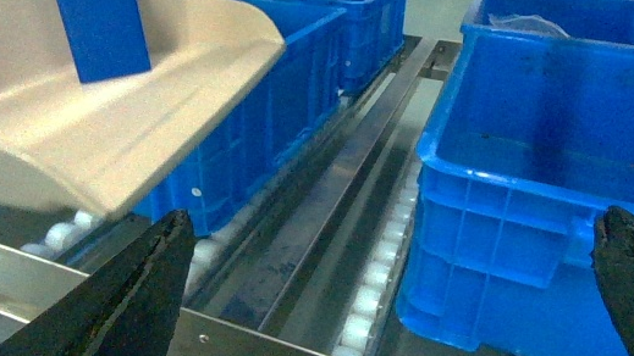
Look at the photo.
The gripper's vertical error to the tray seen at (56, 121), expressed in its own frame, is 3.9 in down.
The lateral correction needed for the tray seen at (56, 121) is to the left.
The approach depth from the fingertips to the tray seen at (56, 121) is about 8.2 in.
